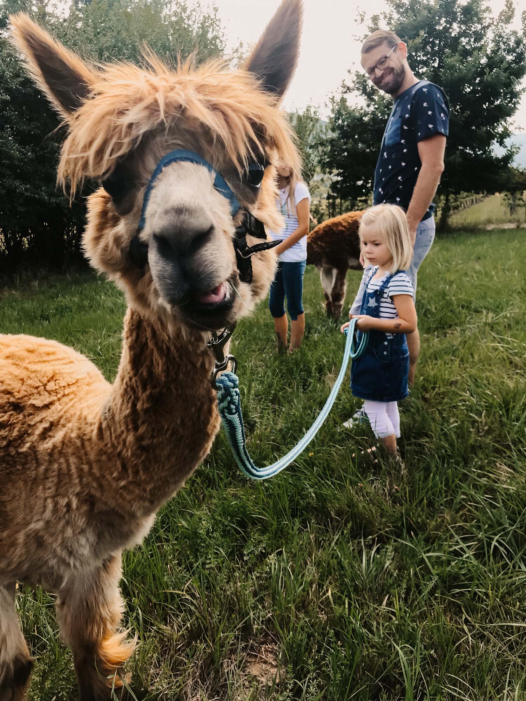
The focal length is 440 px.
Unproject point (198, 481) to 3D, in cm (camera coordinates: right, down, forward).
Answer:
(-35, 72, 244)

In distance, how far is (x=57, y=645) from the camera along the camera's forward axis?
1.71 m

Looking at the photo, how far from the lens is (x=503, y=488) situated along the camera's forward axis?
2062mm

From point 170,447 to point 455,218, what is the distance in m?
19.6

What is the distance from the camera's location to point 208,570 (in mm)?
1924

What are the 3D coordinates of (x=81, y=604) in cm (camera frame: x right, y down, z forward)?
(-62, 86, 151)

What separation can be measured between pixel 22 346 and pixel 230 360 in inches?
37.1

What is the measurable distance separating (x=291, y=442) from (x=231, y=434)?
152 cm

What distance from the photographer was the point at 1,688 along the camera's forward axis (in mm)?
1434

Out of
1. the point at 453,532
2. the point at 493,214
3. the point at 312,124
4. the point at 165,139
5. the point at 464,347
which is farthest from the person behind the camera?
the point at 493,214

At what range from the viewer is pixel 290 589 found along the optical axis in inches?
67.8

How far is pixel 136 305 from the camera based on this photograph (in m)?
1.32

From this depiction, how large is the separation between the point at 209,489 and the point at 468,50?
68.1 feet

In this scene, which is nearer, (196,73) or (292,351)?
(196,73)

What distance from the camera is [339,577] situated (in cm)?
179

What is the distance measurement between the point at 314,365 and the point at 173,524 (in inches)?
71.8

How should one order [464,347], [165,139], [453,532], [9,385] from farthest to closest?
[464,347] → [453,532] → [9,385] → [165,139]

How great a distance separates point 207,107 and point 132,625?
1.87 metres

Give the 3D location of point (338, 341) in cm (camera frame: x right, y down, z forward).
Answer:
(72, -8, 419)

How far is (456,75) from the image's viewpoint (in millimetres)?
15672

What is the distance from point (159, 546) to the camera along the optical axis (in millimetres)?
2094
